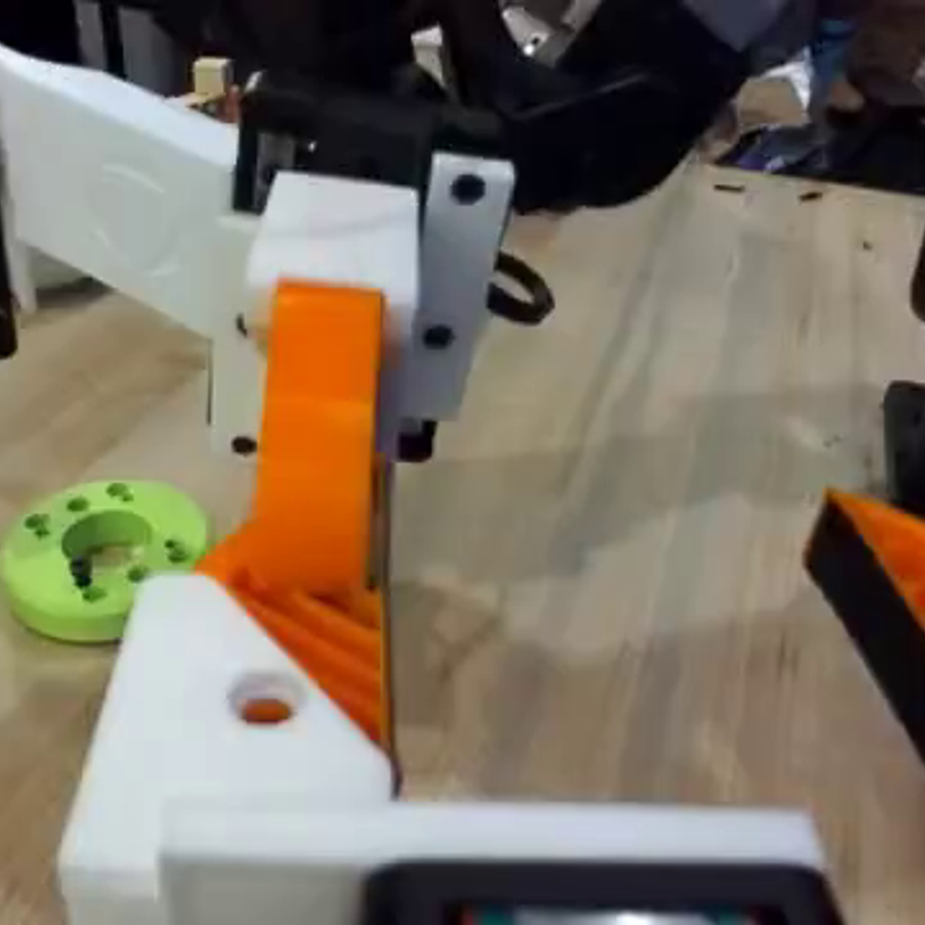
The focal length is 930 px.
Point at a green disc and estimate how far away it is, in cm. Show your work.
Location: (104, 556)
Edge pixels: (21, 623), (165, 483)
Size in the image = sqrt((165 - 21)^2 + (623 - 483)^2) = 201 px
Actual size: about 8.9 cm
Depth = focal length * actual size / size in the image = 930 * 8.9 / 201 = 41.2 cm
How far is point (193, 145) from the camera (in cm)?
23.7
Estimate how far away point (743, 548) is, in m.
0.44
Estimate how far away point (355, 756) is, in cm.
11.2
